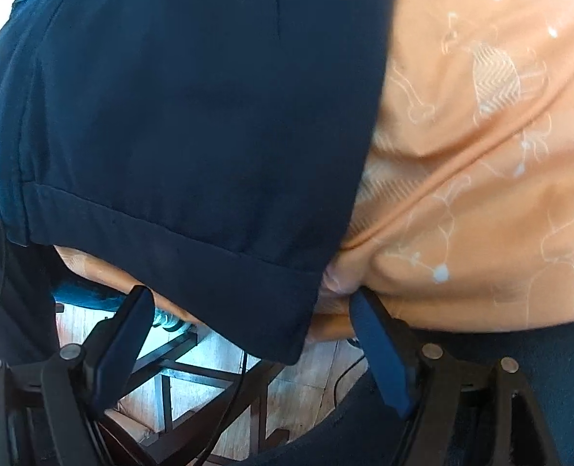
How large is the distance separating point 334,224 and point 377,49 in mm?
63

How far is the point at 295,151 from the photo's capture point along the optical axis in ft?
0.32

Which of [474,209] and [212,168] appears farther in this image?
[212,168]

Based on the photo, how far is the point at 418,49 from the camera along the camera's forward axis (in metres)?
0.09

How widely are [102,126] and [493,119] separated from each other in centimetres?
16.3

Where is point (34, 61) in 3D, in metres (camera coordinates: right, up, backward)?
(-0.172, 0.121, -0.127)

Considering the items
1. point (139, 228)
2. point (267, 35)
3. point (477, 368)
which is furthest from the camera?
point (139, 228)

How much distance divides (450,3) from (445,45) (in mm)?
25

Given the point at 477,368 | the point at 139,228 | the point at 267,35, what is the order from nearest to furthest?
1. the point at 477,368
2. the point at 267,35
3. the point at 139,228

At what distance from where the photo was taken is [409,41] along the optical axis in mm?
85

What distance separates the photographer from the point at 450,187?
83 mm

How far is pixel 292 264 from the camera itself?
108mm

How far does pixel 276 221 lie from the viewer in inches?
4.13

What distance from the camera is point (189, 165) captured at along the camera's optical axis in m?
0.11

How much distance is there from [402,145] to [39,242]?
24.0 cm

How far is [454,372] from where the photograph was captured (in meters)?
0.07

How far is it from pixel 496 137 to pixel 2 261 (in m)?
0.39

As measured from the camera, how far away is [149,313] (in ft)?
0.32

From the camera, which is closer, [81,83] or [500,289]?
[500,289]

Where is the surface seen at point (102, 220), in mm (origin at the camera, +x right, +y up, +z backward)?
(-98, 6, -138)

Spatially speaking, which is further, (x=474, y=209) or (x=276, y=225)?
(x=276, y=225)

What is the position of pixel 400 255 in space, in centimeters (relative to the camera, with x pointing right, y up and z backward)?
(3.8, -0.8, -9.6)

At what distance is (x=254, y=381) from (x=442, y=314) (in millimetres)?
396
